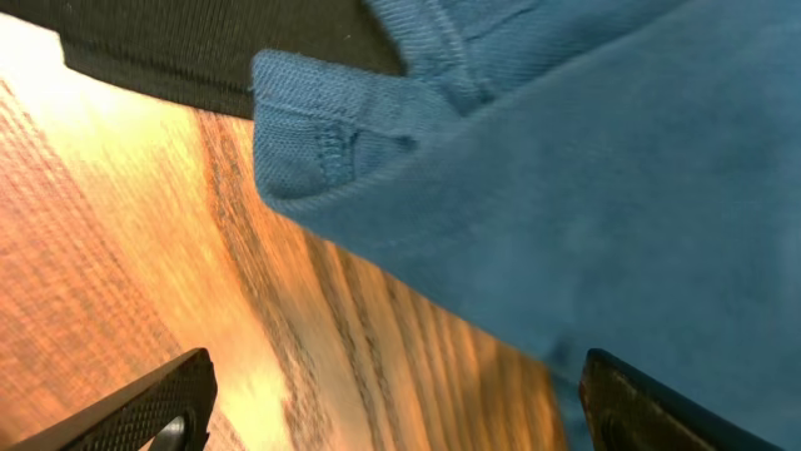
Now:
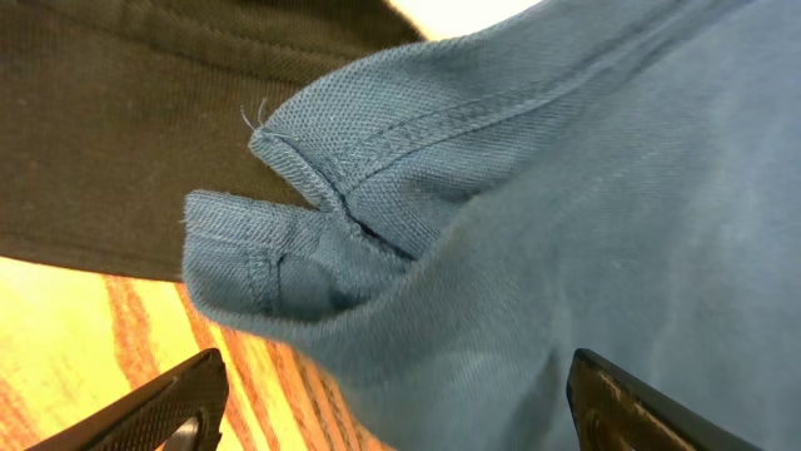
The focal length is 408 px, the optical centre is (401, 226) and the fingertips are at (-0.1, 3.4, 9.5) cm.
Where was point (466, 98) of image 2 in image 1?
out of view
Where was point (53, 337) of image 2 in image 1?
[147, 180]
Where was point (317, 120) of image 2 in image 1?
out of view
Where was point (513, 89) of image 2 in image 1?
out of view
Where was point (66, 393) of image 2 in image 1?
[160, 242]
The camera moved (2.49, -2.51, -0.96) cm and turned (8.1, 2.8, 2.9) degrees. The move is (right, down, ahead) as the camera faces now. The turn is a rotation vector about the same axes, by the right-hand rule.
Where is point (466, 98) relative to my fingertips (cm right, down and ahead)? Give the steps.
In image 1: out of view, so can't triangulate
Estimated depth ≈ 10.2 cm
Right of the camera = (x − centre x) × depth / focal length = (466 − 401) × 10.2 / 408 = 1.6 cm
Down from the camera = (y − centre y) × depth / focal length = (98 − 226) × 10.2 / 408 = -3.2 cm
Offset = (right, down, depth) − fingertips = (1.6, -3.2, 10.2) − (-0.1, 3.4, 9.5) = (1.7, -6.6, 0.7) cm
Between the fingers? no
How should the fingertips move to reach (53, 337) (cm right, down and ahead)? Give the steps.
In image 1: (147, 180)
Lens distortion: small
Without the rotation = (147, 180) rotated by (-8.1, -2.8, -2.9) degrees = (119, 251)
Shift in y = 251 − 337 = -86 px
Pixels from centre = 251 − 226 = 25 px
Depth = (focal length × move down − pixels from centre × move ahead) / shift = (408 × (-2.51) − 25 × (-0.96)) / (-86) = (-1024.08 − (-24)) / (-86) = -1000.08 / (-86) = 11.6 cm
Right of the camera ≈ -10.1 cm
Down from the camera ≈ 3.2 cm
Offset = (right, down, depth) − fingertips = (-10.1, 3.2, 11.6) − (-0.1, 3.4, 9.5) = (-10.0, -0.2, 2.1) cm
Between the fingers? no
